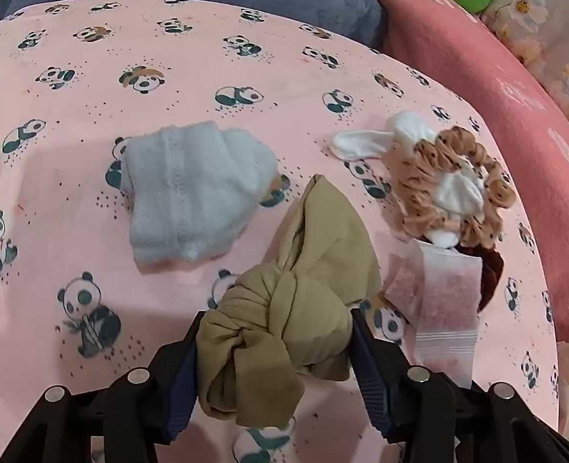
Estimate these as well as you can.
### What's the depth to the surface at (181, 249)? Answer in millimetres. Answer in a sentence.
From the lens, the surface at (181, 249) is about 111 millimetres away.

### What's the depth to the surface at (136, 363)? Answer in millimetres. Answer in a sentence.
From the lens, the surface at (136, 363) is about 106 millimetres away.

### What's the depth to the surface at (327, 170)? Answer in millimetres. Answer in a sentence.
From the lens, the surface at (327, 170) is about 182 millimetres away.

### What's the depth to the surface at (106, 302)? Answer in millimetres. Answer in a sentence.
From the lens, the surface at (106, 302) is about 112 millimetres away.

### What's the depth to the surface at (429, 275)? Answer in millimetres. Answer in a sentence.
From the lens, the surface at (429, 275) is about 135 millimetres away.

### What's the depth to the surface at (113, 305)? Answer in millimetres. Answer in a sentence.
From the lens, the surface at (113, 305) is about 113 millimetres away.

